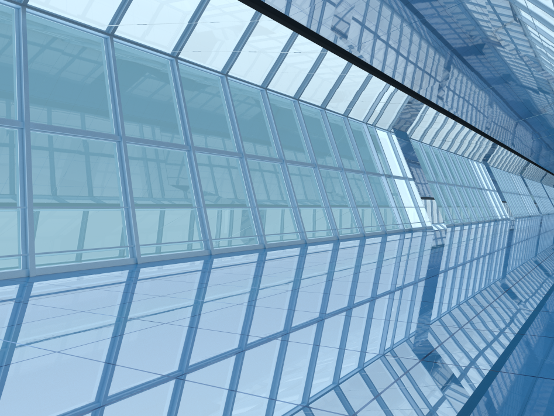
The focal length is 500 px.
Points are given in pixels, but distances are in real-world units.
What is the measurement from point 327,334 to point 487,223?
30278mm

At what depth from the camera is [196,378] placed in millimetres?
2983

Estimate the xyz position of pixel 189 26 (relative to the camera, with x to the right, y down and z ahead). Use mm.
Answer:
(-1519, -3046, 8103)

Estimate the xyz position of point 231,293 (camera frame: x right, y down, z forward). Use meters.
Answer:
(-0.49, 0.86, 5.83)

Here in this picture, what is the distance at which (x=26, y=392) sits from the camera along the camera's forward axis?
280 centimetres

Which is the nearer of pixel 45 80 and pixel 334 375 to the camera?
pixel 334 375

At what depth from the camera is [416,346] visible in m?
3.59

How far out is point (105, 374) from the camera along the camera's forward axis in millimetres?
3078

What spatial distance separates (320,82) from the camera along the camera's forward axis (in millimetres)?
12293

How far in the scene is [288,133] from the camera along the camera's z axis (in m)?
41.8

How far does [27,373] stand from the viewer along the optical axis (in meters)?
3.10

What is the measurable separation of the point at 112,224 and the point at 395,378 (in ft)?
170

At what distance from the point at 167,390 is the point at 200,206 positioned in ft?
27.6

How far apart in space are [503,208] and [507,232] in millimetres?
19877

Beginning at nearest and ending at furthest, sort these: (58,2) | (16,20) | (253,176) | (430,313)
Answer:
(430,313)
(58,2)
(16,20)
(253,176)

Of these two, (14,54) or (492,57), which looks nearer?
(492,57)

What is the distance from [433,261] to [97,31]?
771 cm

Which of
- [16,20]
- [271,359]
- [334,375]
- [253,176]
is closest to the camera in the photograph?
[334,375]

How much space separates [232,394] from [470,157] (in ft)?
120

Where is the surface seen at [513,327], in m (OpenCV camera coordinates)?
(1.72, 0.81, 4.08)

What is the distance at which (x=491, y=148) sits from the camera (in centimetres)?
2541

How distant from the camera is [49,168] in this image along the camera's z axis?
179 ft

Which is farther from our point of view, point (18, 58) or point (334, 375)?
point (18, 58)
